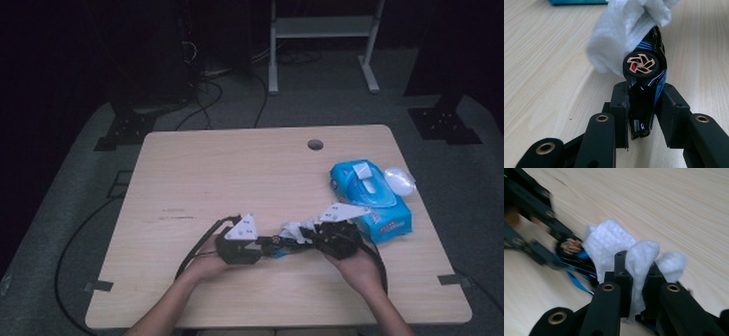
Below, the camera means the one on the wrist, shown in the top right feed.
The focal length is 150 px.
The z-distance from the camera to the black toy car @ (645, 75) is 3 in.
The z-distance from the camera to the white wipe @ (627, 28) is 3 in.
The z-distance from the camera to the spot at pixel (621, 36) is 3 in.
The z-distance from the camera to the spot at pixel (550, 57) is 8 in.
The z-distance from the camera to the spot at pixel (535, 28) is 10 in.
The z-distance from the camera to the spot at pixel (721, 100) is 6 in.
